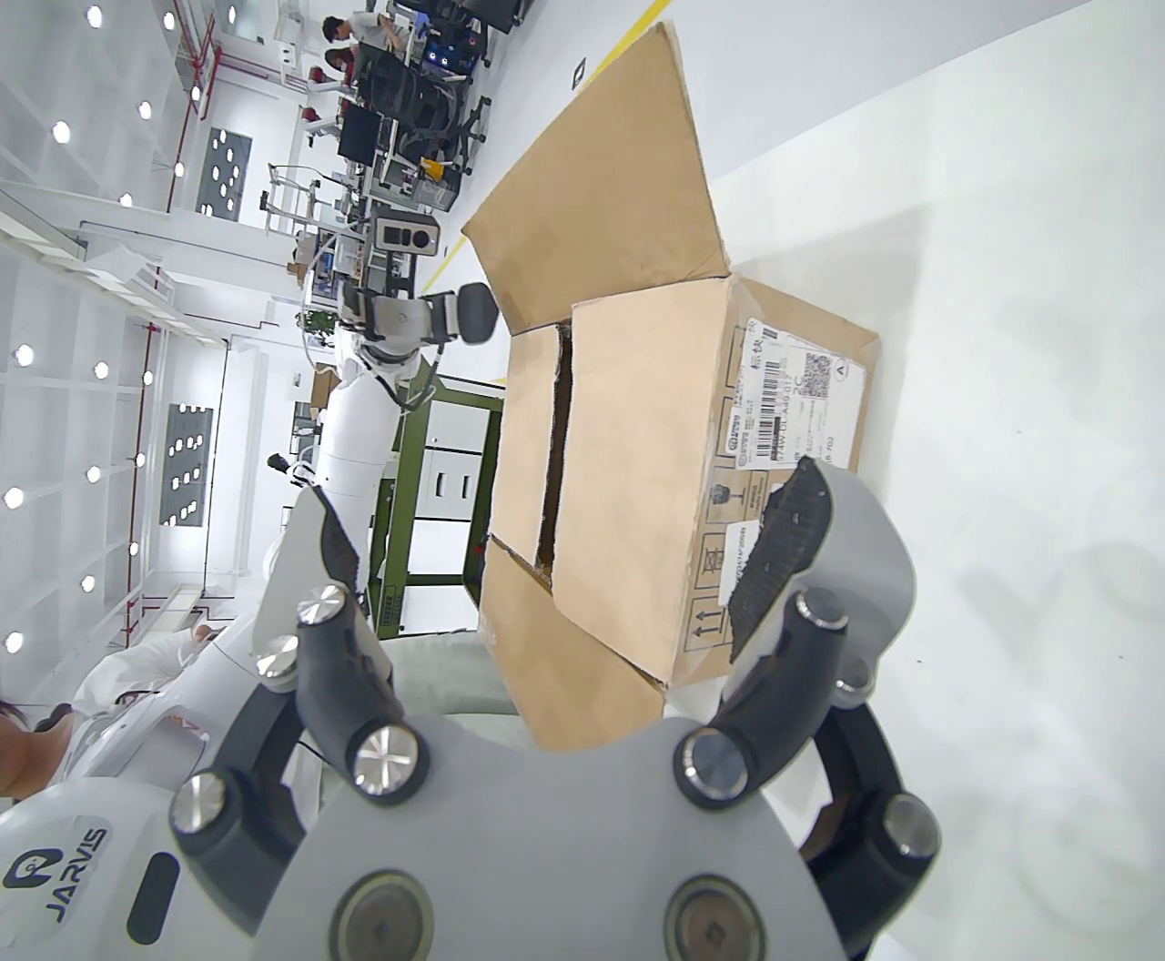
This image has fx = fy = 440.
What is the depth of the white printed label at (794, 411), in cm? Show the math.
True size ≈ 7.7 cm
Edge pixels: (784, 469), (808, 342)
Size in pixels = √((808 - 784)² + (469 - 342)²) = 129 px
Distance = focal length · true size / size in pixels = 440 · 7.7 / 129 = 26.3 cm
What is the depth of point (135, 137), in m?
4.362
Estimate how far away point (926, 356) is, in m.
0.271
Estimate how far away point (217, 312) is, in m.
5.743
